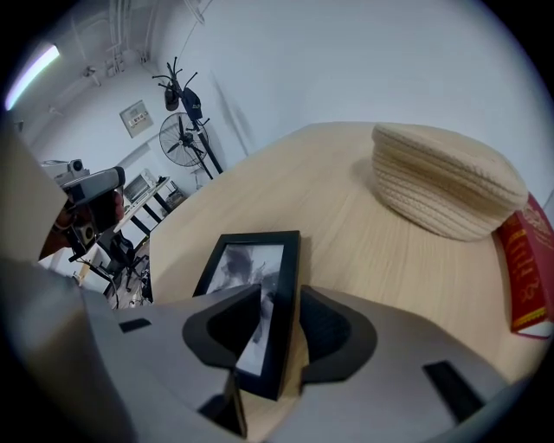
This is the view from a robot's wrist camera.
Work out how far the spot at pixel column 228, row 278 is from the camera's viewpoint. Approximately 13.4 centimetres.
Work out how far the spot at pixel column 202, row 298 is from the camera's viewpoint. Approximately 6.5 centimetres.
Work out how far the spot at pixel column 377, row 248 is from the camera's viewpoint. Approximately 11.7 centimetres.
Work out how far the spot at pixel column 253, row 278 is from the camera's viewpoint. Approximately 13.2 centimetres.
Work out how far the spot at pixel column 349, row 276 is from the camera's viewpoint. Approximately 11.0 centimetres.
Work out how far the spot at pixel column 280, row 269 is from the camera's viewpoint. Approximately 12.3 centimetres.
